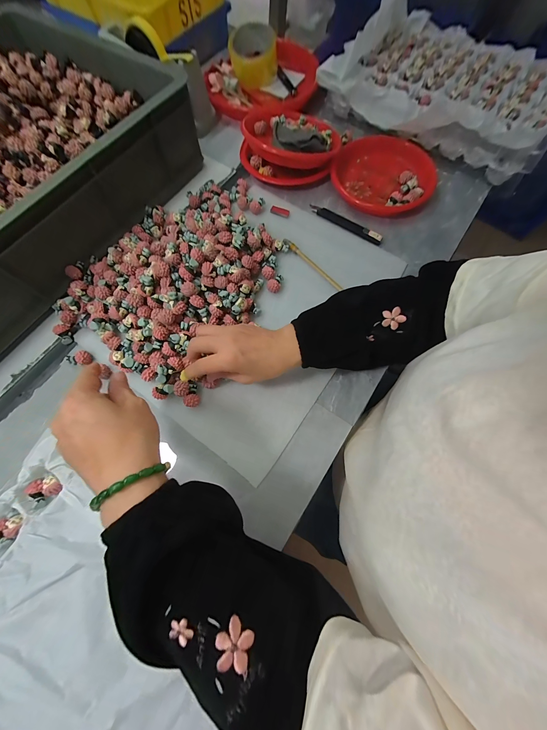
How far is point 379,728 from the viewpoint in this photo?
0.416ft

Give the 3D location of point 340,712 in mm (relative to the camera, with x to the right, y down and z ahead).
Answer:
(37, 192, 141)

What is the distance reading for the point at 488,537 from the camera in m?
0.140

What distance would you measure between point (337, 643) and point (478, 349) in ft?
0.791

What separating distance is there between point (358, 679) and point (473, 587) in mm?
92

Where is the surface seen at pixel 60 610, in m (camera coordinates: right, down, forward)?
(-0.210, 0.242, 0.250)

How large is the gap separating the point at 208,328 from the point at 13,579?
0.322 metres

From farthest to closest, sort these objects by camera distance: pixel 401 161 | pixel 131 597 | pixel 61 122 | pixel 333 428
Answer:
pixel 401 161 > pixel 61 122 > pixel 333 428 > pixel 131 597

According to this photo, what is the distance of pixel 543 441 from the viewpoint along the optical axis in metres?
0.144

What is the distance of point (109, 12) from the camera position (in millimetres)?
523

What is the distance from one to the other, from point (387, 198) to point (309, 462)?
18.55 inches

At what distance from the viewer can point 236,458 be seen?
0.320 m

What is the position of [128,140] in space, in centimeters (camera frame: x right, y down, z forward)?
(-21.5, -33.1, 37.4)

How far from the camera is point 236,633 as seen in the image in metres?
0.159

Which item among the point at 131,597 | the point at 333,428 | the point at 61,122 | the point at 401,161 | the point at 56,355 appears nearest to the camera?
the point at 131,597

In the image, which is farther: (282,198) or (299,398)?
(282,198)

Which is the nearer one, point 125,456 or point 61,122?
point 125,456

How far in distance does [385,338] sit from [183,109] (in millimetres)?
483

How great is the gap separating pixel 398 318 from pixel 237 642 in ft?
0.993

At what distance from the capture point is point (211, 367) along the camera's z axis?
0.273 m

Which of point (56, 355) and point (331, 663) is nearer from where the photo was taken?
point (331, 663)

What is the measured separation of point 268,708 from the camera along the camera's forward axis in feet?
0.489

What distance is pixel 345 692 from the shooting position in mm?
145
